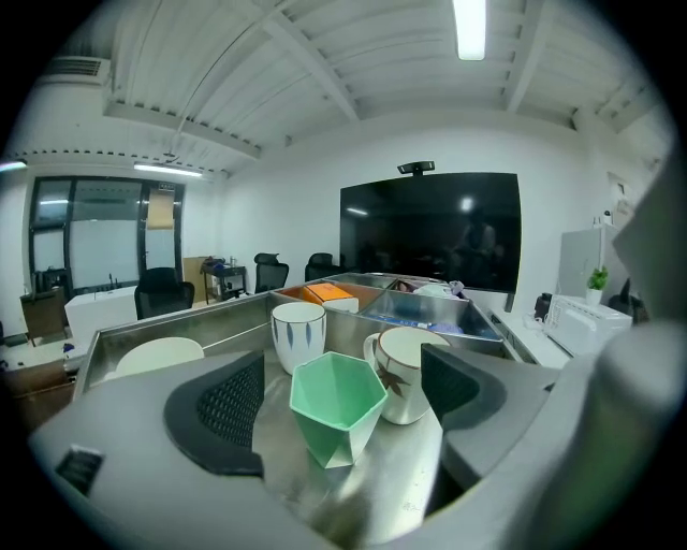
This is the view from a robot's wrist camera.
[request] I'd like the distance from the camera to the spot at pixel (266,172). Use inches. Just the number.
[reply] 86.9
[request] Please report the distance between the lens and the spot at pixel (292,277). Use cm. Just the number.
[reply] 211.3
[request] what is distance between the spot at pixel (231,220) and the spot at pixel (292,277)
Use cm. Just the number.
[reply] 199.3
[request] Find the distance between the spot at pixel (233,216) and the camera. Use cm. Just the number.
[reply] 268.9
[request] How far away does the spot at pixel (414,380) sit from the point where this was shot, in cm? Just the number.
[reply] 11.6
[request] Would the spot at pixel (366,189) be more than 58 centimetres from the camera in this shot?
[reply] yes
